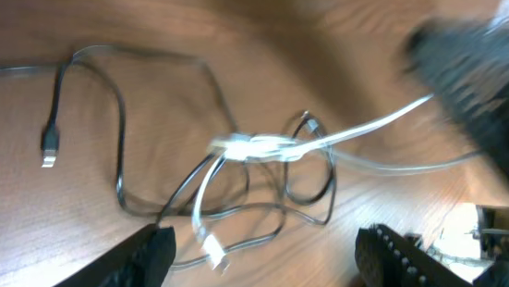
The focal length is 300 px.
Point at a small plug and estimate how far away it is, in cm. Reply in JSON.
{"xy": [50, 137], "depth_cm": 22.3}
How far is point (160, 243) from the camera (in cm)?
9.3
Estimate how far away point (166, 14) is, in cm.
29.2
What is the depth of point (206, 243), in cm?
30.1
